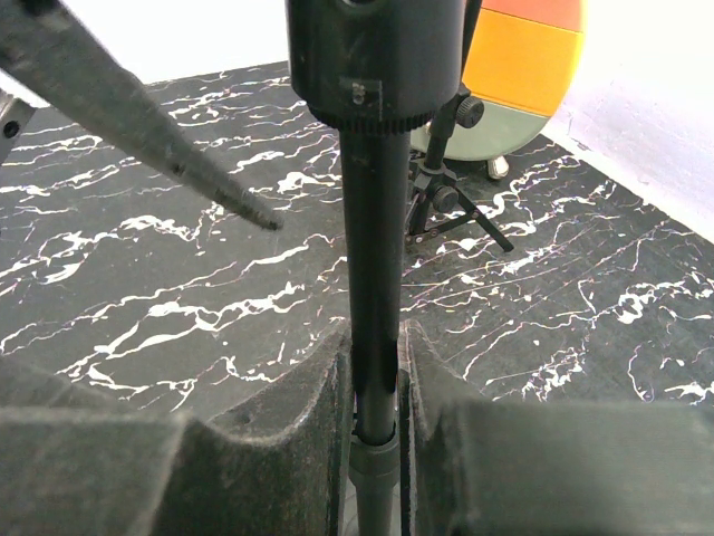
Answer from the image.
### What's the distance to the spot at pixel (x=387, y=437) from the camera position in cm? Round it.
14cm

### Give me the range from the camera to the spot at pixel (x=351, y=179). I need it in cm. Round it.
8cm

### am i right that the spot at pixel (x=626, y=59) is further from camera than the spot at pixel (x=671, y=305)
Yep

### What distance separates the spot at pixel (x=80, y=248) from the camera in cm? Round it.
42cm

### distance camera the spot at pixel (x=247, y=85)
I need it in cm. Round it.
64cm

### depth of the spot at pixel (x=102, y=36)
I need it in cm. Round it.
57cm

### Distance from the spot at pixel (x=671, y=305) to the spot at pixel (x=247, y=85) in cm? Round it.
56cm

### Based on this photo, what's the distance between the spot at pixel (x=387, y=437) and the spot at pixel (x=80, y=248) in cm? Round it.
37cm

